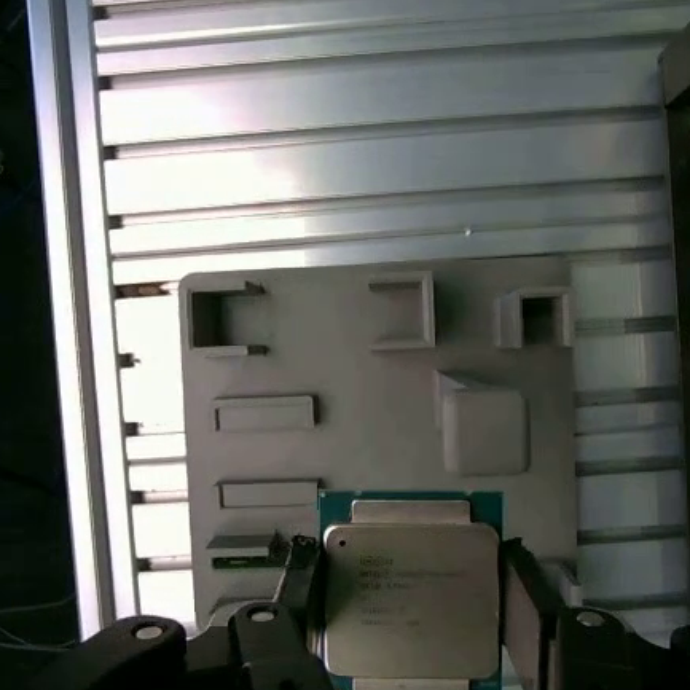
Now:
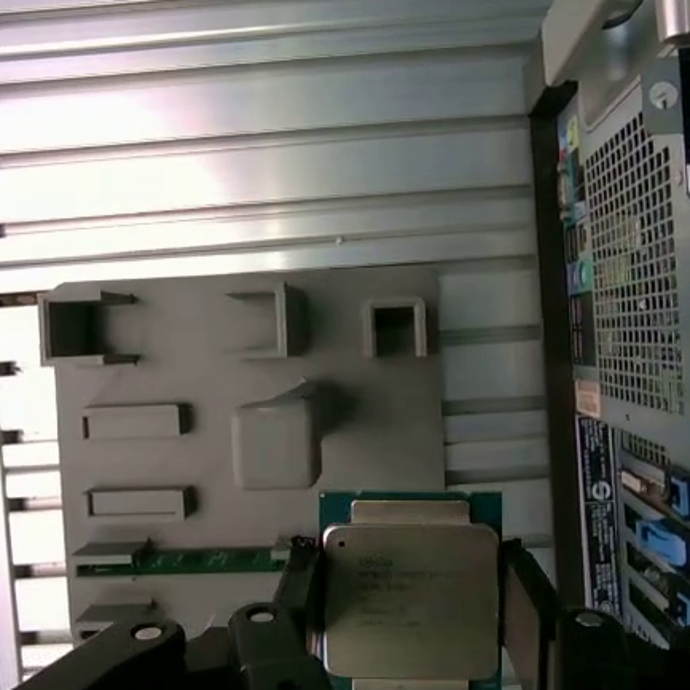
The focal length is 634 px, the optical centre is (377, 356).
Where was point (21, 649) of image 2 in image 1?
hidden
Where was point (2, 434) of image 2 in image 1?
[125, 426]
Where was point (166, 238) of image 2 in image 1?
[293, 228]
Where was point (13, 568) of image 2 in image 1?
[136, 560]
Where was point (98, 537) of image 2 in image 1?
[225, 530]
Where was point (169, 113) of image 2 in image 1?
[296, 103]
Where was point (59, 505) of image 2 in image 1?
[184, 498]
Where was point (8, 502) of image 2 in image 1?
[131, 495]
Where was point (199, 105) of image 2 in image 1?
[327, 95]
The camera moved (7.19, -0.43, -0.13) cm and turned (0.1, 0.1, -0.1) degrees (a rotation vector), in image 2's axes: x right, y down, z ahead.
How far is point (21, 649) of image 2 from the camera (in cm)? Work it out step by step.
In image 1: hidden, so can't triangulate
Depth by eye: about 36.9 cm
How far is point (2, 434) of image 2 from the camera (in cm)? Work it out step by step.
In image 1: (125, 426)
Lens distortion: small
With the camera's turn undone = (125, 426) rotated by (-0.1, -0.1, 0.1) degrees = (124, 427)
Disparity in x = 124 - 2 = 122 px
Pixels from centre = 124 - 377 = -253 px
Depth = (focal length * move right - pixels from centre * move ahead) / disparity = (634 * 7.19 - (-253) * (-0.13)) / 122 = (4558.46 - 32.89) / 122 = 4525.57 / 122 = 37.1 cm
